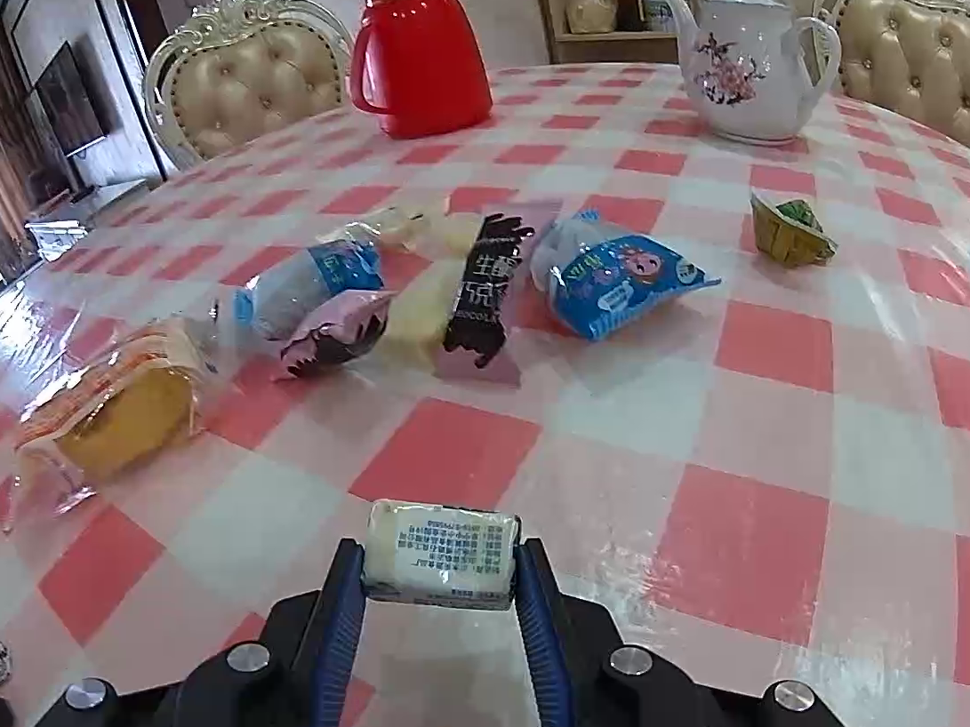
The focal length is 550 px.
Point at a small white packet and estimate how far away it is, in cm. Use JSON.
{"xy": [443, 555], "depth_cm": 12.3}
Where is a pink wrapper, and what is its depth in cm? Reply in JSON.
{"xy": [340, 333], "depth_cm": 21.4}
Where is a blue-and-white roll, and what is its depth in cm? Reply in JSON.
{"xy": [305, 284], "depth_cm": 26.7}
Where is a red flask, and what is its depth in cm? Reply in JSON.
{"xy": [416, 44], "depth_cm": 48.8}
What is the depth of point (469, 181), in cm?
42.0
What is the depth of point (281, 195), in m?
0.51
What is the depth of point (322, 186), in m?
0.50
